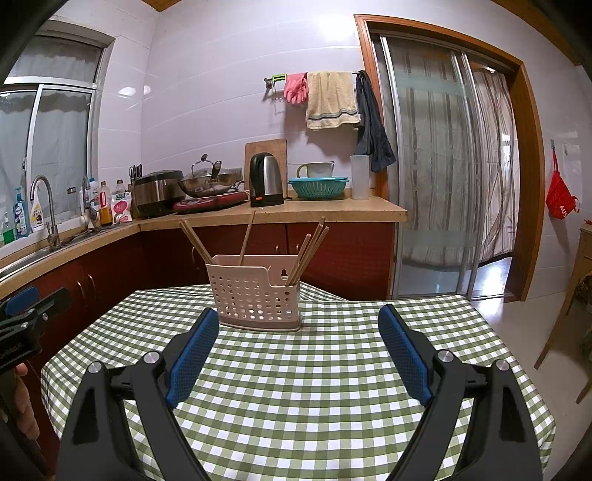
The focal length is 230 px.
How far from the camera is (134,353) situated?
1.136 ft

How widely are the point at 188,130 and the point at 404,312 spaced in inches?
63.18

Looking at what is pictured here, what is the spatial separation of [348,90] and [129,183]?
142.2 cm

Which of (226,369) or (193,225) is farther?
(193,225)

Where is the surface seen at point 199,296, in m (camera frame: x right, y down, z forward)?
(-0.282, 0.136, 0.596)

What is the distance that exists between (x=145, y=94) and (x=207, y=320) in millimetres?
2115

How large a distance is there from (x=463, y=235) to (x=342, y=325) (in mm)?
1540

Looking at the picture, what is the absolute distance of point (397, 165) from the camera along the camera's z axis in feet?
4.06

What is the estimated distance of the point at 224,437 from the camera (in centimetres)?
20.9

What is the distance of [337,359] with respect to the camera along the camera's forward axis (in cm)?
35.5

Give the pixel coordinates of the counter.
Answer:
(326, 212)

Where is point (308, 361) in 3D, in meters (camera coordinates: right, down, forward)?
(0.017, 0.194, 0.359)

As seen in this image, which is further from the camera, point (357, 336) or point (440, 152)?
point (440, 152)

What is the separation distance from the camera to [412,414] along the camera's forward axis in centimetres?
22.0

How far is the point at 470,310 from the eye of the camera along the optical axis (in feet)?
1.38

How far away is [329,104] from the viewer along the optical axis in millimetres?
1031

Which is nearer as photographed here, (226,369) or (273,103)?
(226,369)

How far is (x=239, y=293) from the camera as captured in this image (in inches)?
16.93

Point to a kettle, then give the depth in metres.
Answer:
(265, 180), 0.902 metres
